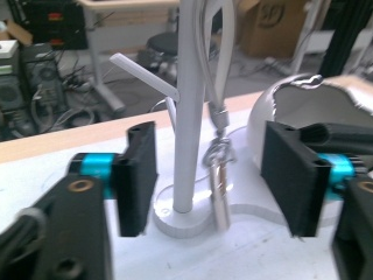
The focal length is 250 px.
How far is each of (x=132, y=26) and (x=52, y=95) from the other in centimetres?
67.0

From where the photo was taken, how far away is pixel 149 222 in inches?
9.94

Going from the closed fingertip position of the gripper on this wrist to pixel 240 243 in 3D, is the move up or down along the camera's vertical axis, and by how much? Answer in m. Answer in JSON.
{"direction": "down", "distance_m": 0.091}

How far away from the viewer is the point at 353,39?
1227 millimetres

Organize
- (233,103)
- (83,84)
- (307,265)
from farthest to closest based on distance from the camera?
1. (83,84)
2. (233,103)
3. (307,265)

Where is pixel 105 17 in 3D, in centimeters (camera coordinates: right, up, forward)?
(-51.4, 77.3, 160.1)

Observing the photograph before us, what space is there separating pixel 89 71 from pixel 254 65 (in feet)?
4.866

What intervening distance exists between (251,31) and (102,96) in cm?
155.4

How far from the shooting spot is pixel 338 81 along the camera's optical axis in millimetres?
594

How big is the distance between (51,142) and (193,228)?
23.6cm

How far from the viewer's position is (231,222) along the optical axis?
0.845ft

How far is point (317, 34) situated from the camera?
196.2 centimetres

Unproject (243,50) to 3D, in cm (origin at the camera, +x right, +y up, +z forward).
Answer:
(59.0, 91.1, 257.8)

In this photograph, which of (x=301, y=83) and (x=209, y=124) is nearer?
(x=301, y=83)

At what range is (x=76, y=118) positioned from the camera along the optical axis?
149.8 centimetres

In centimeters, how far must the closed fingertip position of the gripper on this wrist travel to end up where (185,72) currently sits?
7.6

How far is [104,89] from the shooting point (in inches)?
66.00

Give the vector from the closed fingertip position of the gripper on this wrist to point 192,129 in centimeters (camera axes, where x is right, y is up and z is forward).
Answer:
(-0.5, 1.6, 7.9)

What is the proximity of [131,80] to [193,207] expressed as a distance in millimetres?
1879

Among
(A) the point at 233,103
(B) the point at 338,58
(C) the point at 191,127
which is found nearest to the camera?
(C) the point at 191,127

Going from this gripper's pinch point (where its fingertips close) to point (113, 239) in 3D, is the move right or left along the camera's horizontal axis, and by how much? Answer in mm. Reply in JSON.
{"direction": "left", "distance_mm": 78}

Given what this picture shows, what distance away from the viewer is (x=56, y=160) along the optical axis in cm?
31.5

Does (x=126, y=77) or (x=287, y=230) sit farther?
(x=126, y=77)

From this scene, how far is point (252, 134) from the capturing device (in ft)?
0.866

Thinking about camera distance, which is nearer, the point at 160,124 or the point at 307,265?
the point at 307,265

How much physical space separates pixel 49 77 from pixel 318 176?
5.258 ft

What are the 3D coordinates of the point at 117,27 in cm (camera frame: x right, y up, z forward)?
(-44.5, 72.2, 162.0)
